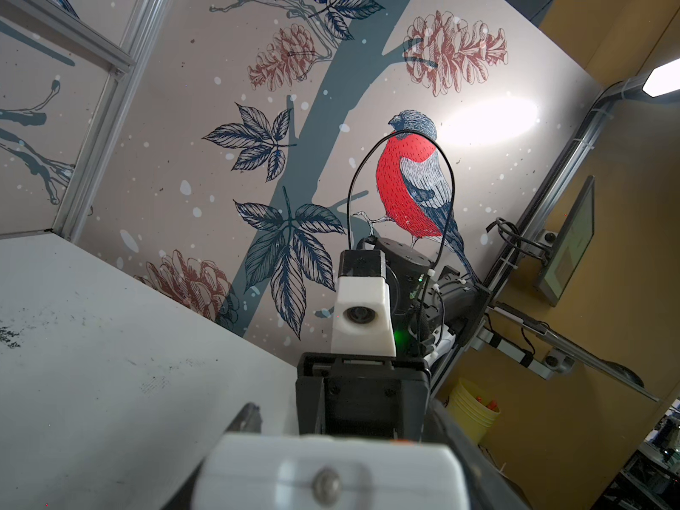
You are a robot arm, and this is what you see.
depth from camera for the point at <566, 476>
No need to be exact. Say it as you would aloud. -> Thirty-five inches.
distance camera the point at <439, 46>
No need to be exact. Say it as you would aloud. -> Twenty-five inches.
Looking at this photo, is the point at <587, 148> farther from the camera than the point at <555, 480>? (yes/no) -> No.
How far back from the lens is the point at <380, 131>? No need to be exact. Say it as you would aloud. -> Twenty-six inches.
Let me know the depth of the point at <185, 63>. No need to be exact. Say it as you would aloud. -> Twenty-six inches.
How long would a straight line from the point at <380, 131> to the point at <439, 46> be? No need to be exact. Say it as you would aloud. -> Eight inches.
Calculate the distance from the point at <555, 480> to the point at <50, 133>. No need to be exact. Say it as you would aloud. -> Sixty-two inches.
